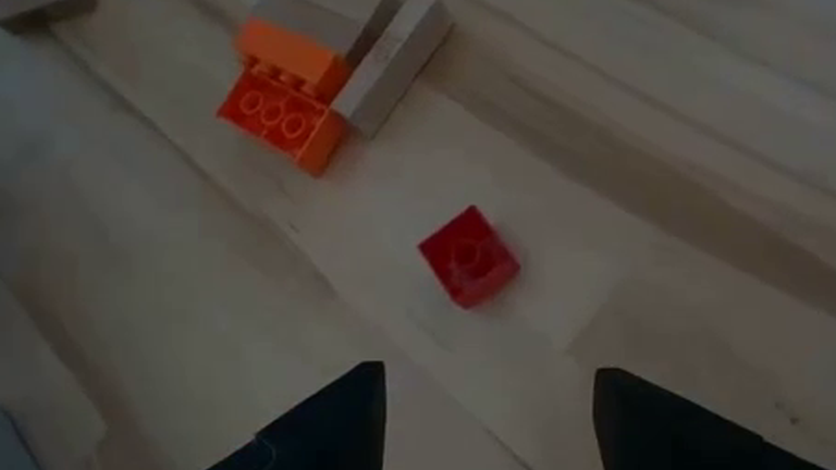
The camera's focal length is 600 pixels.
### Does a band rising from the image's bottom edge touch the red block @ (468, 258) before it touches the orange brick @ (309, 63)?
yes

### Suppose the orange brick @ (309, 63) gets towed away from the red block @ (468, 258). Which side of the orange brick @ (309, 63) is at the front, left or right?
left

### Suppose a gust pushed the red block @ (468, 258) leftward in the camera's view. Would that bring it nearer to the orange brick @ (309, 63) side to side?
yes

